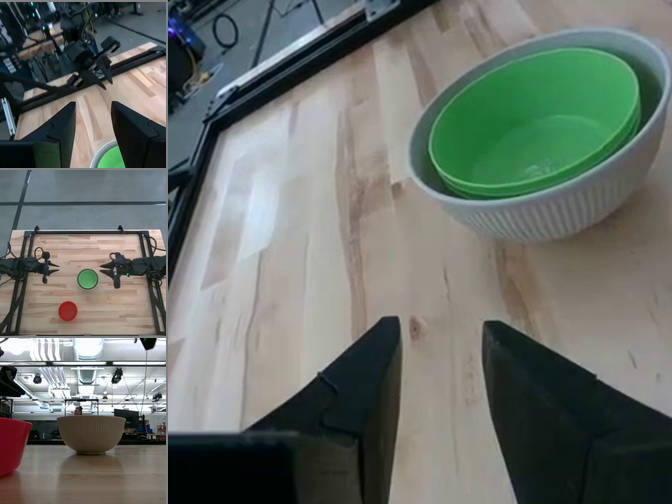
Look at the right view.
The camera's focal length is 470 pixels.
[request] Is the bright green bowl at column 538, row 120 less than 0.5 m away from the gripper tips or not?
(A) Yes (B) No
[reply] A
